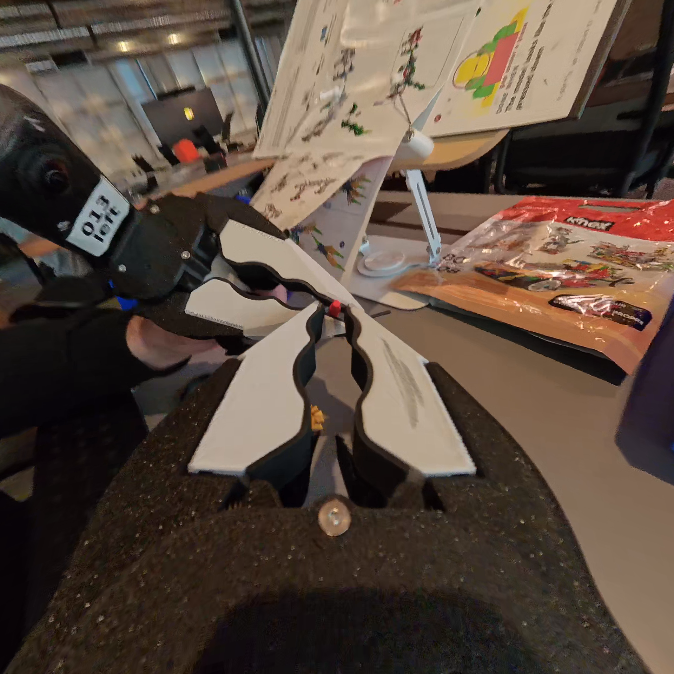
1. Camera distance of pixel (x=340, y=190)?
A) 7.1 in
B) 20.2 in
C) 34.1 in
D) 12.0 in
D) 12.0 in
2. From this vantage point, how far off is pixel (x=608, y=3)?
A) 17.1 in
B) 26.6 in
C) 7.1 in
D) 11.0 in
C) 7.1 in
3. Which is the far one, pixel (x=361, y=352) or pixel (x=659, y=43)?
A) pixel (x=659, y=43)
B) pixel (x=361, y=352)
A) pixel (x=659, y=43)
4. Please report how much more distance separates the camera from pixel (x=183, y=179) than from pixel (x=605, y=452).
A) 27.7 in
B) 18.6 in
A) 27.7 in
5. Measure pixel (x=183, y=179) to pixel (x=569, y=285), straight line.
A) 41.0 in
B) 24.3 in
A) 41.0 in
6. What's the camera depth reading for pixel (x=569, y=285)?
A) 2.8 in
B) 11.8 in
C) 5.7 in
B) 11.8 in
